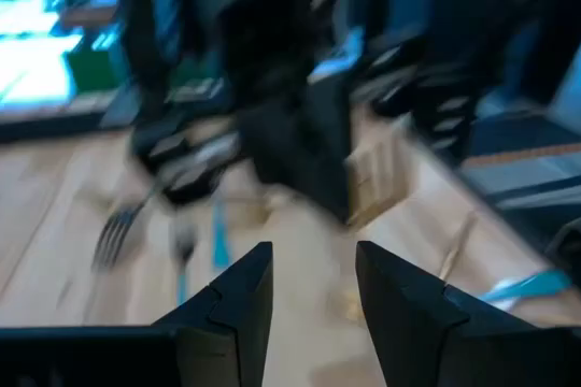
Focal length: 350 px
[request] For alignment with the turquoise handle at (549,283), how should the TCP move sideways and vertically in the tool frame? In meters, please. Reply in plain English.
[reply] For the TCP to aim directly at the turquoise handle at (549,283), the required in-plane correction is 0.206m to the right and 0.107m down.
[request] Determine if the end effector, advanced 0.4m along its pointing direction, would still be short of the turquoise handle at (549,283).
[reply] No
